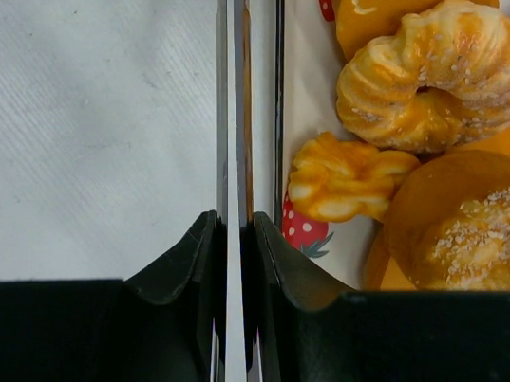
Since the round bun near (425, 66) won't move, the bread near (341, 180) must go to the right in the image to meet it.
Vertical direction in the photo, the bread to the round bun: up.
